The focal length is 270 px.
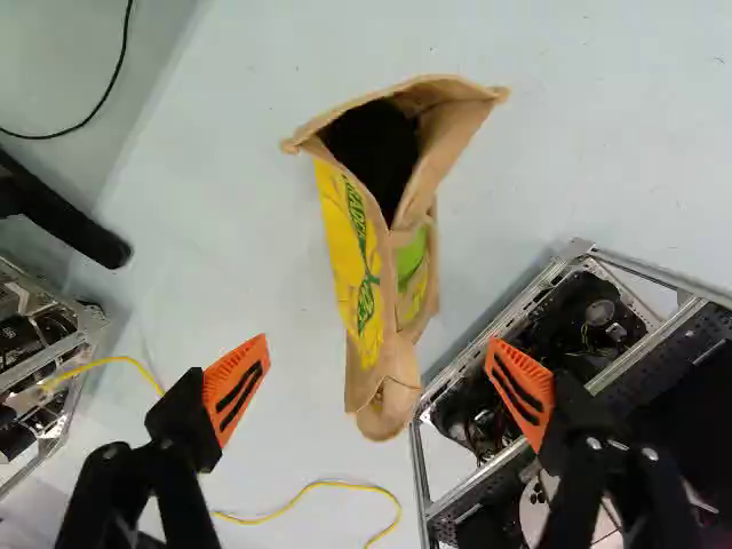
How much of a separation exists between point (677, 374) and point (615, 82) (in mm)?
519

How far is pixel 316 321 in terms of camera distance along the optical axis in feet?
2.22

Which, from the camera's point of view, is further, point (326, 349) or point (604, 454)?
point (326, 349)

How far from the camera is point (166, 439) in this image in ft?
0.33

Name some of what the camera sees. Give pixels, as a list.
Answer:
- bag (371, 251)

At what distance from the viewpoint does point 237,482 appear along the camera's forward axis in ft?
2.99

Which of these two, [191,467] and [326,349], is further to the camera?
[326,349]

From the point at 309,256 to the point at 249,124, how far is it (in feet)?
0.91

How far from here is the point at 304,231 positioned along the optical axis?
59.1 cm

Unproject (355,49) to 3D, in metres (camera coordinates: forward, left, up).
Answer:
(0.475, 0.038, 0.417)

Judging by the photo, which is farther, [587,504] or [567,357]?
[567,357]

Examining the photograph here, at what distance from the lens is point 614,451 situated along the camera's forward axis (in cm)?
10.6

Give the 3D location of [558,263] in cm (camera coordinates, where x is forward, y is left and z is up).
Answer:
(55.4, -37.0, 4.6)

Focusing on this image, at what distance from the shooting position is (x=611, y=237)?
1.957 feet

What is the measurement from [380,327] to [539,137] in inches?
19.40

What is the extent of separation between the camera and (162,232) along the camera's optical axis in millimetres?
593

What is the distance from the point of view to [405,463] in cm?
86.5

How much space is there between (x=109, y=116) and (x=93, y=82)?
0.06m
